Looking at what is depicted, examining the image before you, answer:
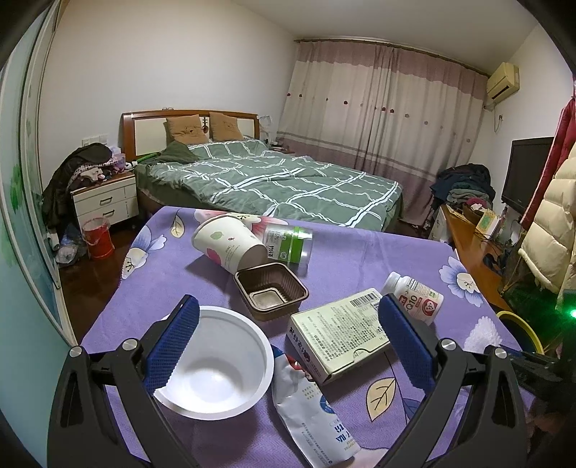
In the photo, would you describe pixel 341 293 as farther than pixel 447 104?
No

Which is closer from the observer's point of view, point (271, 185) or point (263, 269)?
point (263, 269)

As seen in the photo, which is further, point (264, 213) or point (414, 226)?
point (414, 226)

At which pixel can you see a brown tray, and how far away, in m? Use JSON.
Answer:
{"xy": [270, 288], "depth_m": 0.277}

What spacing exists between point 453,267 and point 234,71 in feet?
9.706

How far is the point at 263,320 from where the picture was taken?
8.88 inches

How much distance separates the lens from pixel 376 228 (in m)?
0.944

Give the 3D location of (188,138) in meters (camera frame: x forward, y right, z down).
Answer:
(1.843, -0.934, -0.954)

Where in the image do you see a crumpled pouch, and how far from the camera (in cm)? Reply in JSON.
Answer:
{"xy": [313, 406], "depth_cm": 13.2}

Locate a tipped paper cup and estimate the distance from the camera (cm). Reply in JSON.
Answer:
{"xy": [230, 245], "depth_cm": 26.4}

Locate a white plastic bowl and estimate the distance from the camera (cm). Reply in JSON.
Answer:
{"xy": [212, 364], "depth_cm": 17.1}

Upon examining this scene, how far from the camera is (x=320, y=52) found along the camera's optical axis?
2.518m

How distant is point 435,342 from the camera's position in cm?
6.4

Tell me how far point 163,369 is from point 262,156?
227.6 centimetres

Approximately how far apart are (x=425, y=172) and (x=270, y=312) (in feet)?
9.952

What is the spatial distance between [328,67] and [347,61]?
33.0 centimetres

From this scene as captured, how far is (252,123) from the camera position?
9.004 feet

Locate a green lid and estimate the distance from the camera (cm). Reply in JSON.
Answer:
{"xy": [288, 245], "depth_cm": 31.2}

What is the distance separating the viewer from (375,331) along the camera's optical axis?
0.635ft

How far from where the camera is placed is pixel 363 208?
110.6 cm

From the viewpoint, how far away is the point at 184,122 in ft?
6.083

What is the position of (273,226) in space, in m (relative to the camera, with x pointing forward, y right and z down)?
(0.326, -0.018, -0.016)

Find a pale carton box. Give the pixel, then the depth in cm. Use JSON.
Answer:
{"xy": [338, 334], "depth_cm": 18.7}
